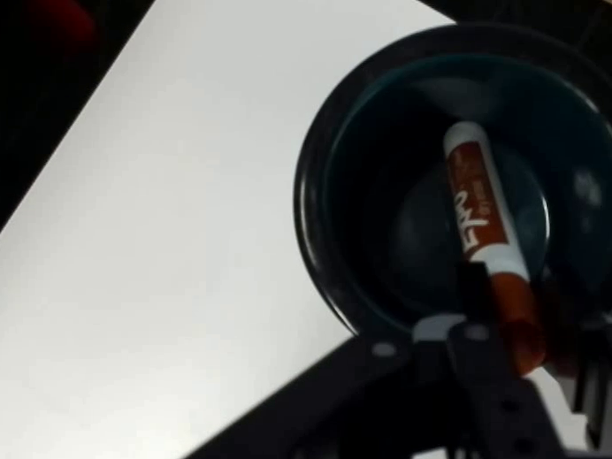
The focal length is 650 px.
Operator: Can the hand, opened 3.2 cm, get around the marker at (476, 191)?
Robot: Yes.
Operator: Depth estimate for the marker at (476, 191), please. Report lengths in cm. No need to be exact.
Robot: 21 cm or so.
